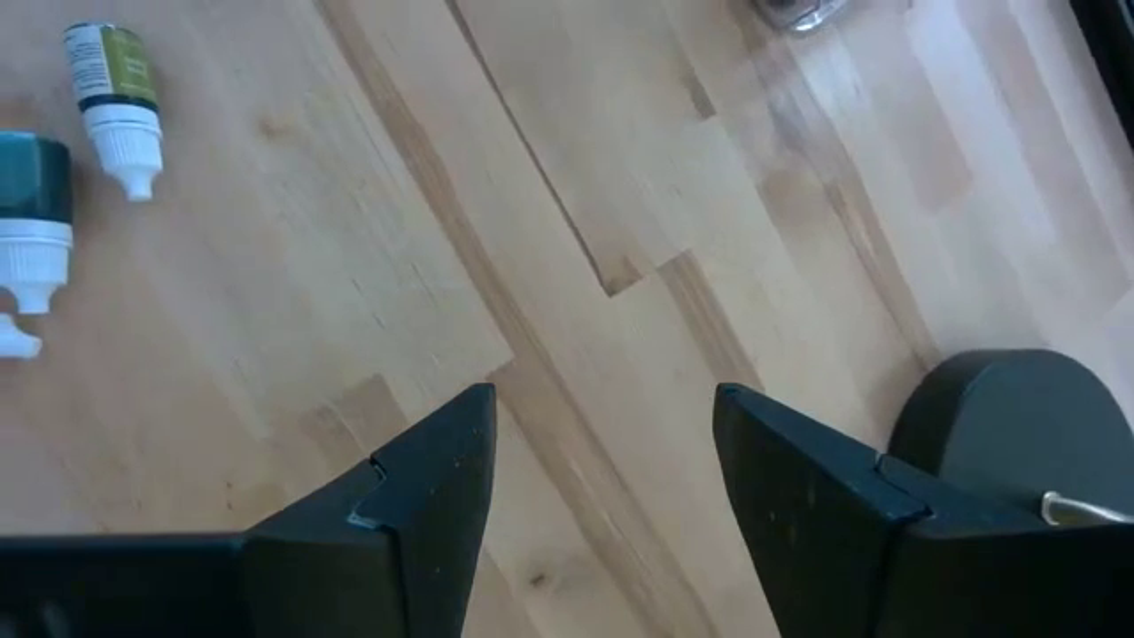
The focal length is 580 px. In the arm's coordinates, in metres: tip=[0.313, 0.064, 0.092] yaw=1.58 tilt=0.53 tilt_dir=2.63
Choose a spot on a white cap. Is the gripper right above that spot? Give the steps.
White cap: at (32, 238)
Going straight down, the gripper lands at: (512, 396)
Error right in the picture ~ -0.136 m
Error up in the picture ~ 0.044 m
Picture right, in the arm's axes = (cos(yaw), sin(yaw)) = (cos(1.58), sin(1.58)) = (-0.009, 1.000)
Picture up, in the arm's axes = (-sin(yaw), cos(yaw)) = (-1.000, -0.009)
Move = error right * picture right + error up * picture up = -0.136 * (-0.009, 1.000) + 0.044 * (-1.000, -0.009) = (-0.043, -0.136) m
Goal = tip + move = (0.313, 0.064) + (-0.043, -0.136) = (0.270, -0.072) m
Length of the move = sqrt((-0.043)**2 + (-0.136)**2) = 0.143 m
Lined up (within 0.02 m)? 0.143 >= 0.02, so no
